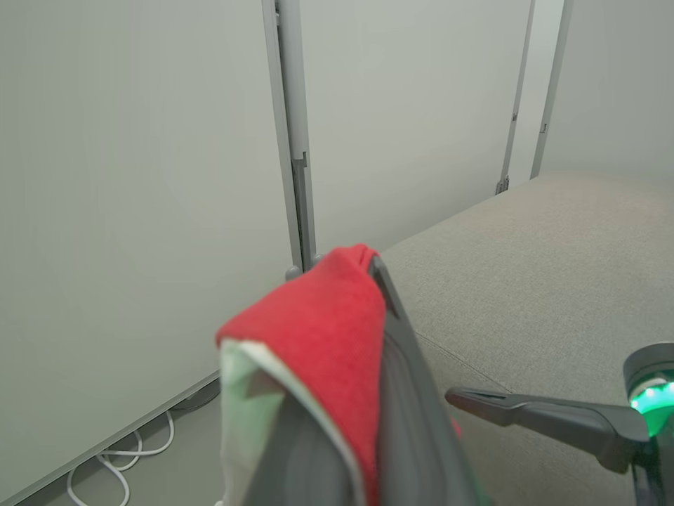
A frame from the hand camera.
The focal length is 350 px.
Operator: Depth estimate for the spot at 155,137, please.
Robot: 0.550 m
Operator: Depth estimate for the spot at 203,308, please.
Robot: 0.710 m
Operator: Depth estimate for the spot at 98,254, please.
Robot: 0.554 m
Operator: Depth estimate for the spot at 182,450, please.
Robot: 0.712 m
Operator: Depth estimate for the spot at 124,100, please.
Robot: 0.507 m
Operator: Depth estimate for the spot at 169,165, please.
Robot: 0.579 m
